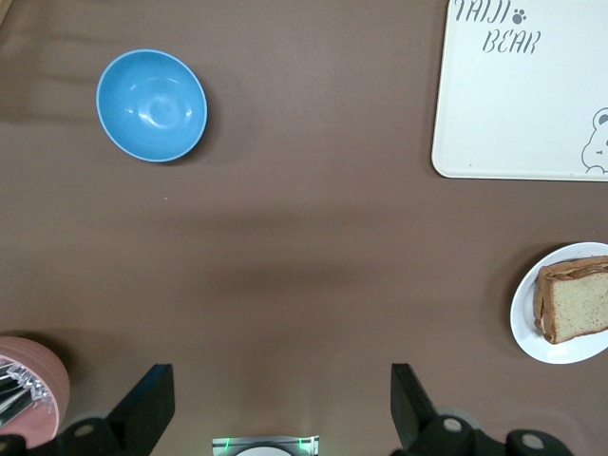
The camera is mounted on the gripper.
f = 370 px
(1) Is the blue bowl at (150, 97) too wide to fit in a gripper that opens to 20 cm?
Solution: nope
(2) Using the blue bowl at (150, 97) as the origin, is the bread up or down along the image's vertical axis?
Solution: down
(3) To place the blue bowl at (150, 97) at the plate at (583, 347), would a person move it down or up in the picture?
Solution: down
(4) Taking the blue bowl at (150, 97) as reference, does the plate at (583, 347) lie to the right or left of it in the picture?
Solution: right
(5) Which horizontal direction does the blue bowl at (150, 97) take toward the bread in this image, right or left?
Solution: right
